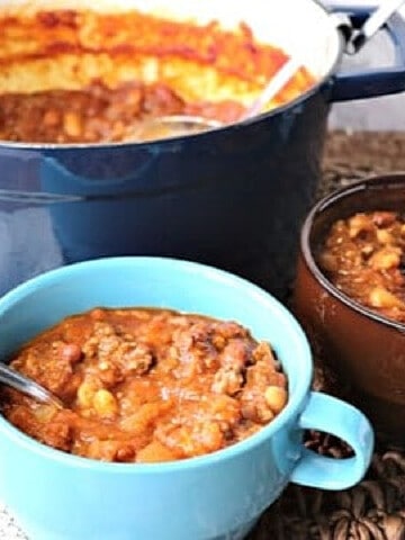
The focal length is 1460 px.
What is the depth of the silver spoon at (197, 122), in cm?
77.9
